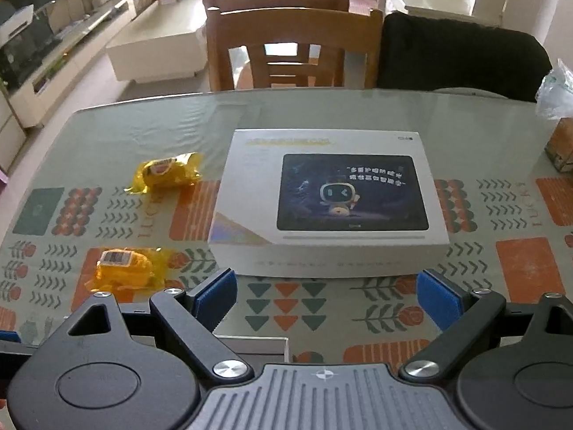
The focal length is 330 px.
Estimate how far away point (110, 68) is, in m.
2.18
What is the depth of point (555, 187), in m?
0.48
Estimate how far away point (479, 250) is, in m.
0.40
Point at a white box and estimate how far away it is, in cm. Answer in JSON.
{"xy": [297, 211], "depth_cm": 34.4}
